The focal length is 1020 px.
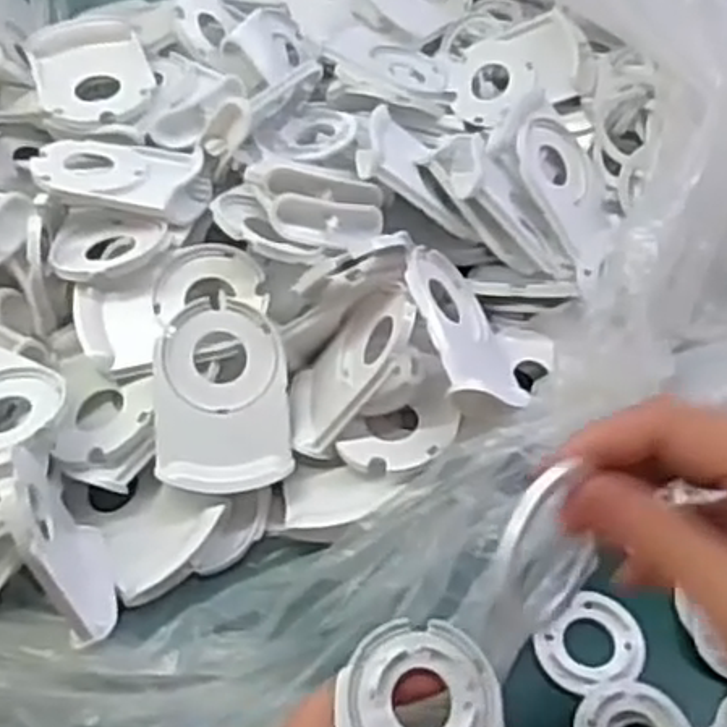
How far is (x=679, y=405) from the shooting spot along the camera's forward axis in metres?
0.30

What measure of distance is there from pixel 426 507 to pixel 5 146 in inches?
11.70

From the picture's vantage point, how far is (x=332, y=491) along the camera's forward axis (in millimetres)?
446

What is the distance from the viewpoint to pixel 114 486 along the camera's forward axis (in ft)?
1.46

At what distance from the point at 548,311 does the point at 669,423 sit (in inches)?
8.41

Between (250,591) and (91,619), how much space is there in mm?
63

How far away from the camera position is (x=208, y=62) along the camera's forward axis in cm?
55.7

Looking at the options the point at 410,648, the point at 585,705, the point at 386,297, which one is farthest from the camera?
the point at 386,297

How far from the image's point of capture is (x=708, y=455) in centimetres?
29.3

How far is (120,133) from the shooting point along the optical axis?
0.51 metres

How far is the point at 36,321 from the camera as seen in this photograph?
488 mm

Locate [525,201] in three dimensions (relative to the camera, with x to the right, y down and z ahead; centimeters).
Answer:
(8.4, -8.5, 52.2)

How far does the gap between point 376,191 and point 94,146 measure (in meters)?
0.14

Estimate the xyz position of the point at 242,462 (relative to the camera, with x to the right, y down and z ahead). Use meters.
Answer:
(-0.052, 0.042, 0.443)

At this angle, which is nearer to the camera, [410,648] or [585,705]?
[410,648]

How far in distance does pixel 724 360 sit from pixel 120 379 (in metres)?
0.27

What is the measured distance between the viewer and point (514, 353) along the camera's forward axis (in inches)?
18.90

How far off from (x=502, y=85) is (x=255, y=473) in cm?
29.2

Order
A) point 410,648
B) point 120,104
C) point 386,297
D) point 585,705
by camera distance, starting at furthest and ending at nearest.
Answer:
1. point 120,104
2. point 386,297
3. point 585,705
4. point 410,648

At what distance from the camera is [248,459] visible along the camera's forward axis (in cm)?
44.4

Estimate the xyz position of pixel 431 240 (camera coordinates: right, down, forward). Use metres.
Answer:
(0.036, -0.065, 0.531)

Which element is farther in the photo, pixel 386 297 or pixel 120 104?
pixel 120 104
